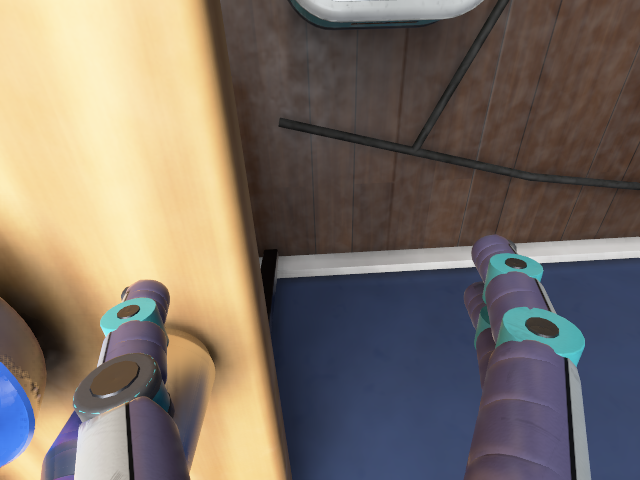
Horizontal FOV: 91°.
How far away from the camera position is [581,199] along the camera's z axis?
1.085 metres

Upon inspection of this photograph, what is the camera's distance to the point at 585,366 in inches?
29.38

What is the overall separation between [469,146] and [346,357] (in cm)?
72.9

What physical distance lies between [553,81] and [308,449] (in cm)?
113.2

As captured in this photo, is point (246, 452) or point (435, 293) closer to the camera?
point (246, 452)

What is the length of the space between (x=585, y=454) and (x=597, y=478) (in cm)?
77.7

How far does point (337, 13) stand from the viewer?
587 mm

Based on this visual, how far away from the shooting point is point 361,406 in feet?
2.220

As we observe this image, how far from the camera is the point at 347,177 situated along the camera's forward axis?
99.8 centimetres

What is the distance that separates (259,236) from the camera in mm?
1086

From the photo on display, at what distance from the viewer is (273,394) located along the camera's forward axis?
0.886 ft

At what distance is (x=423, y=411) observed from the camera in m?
0.663

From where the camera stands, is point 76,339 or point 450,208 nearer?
point 76,339

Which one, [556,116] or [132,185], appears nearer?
[132,185]

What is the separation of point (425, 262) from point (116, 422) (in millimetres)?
1087

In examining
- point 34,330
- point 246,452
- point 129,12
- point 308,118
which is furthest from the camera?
point 308,118

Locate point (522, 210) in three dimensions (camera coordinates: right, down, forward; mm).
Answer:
(706, -103, 1093)

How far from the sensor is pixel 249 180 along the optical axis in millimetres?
985

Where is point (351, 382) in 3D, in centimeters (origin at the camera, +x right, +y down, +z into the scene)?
(7.3, 33.0, 72.8)

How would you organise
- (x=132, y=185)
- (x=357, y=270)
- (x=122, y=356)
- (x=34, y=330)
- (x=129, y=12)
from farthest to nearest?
(x=357, y=270), (x=34, y=330), (x=132, y=185), (x=129, y=12), (x=122, y=356)

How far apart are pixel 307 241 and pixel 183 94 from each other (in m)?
0.968

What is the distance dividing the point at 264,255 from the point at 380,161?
491 millimetres

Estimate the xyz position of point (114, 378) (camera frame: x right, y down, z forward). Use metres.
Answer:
(-0.047, 0.032, 0.072)
